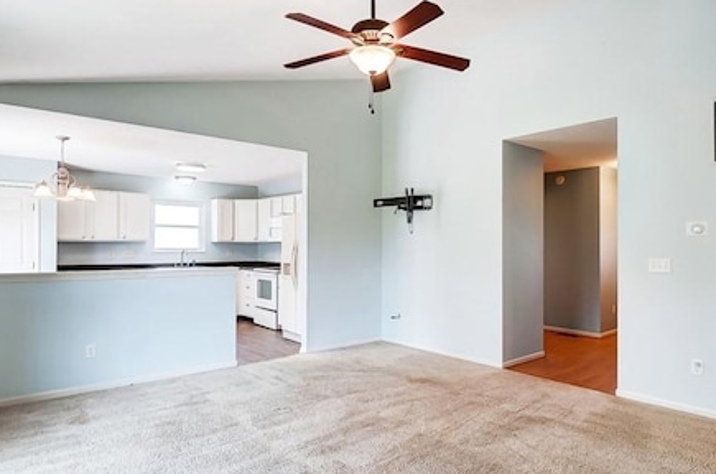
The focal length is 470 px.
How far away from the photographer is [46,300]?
13.6 feet

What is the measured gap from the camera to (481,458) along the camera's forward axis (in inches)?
111

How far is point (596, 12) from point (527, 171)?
5.56ft

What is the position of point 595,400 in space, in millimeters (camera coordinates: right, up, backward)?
(2009, -1388, -3812)

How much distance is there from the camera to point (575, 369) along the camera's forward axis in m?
4.83

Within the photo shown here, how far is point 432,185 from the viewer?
5.66 metres

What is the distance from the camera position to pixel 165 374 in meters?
4.67

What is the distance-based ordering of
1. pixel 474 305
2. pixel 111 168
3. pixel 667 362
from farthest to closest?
pixel 111 168 > pixel 474 305 > pixel 667 362

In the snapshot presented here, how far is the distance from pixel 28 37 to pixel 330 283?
3734mm

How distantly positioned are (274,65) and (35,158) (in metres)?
4.13

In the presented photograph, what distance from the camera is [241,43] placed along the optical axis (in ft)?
13.3

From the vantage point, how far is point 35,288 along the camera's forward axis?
162 inches

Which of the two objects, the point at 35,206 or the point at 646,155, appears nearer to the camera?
the point at 646,155

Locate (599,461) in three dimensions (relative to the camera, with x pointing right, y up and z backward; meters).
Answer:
(1.47, -1.37, -2.72)

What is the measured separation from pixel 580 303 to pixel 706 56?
13.4ft

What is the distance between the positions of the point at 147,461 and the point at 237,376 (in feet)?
5.96

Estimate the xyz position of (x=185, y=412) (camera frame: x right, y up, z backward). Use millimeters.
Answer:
(-1340, -1376, -3715)

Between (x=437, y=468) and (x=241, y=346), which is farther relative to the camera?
(x=241, y=346)

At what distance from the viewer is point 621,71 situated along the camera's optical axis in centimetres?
395

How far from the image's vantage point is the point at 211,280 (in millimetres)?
5013

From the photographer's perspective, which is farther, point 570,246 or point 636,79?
point 570,246

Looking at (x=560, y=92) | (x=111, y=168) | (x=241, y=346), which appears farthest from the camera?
(x=111, y=168)

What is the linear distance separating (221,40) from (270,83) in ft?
5.26
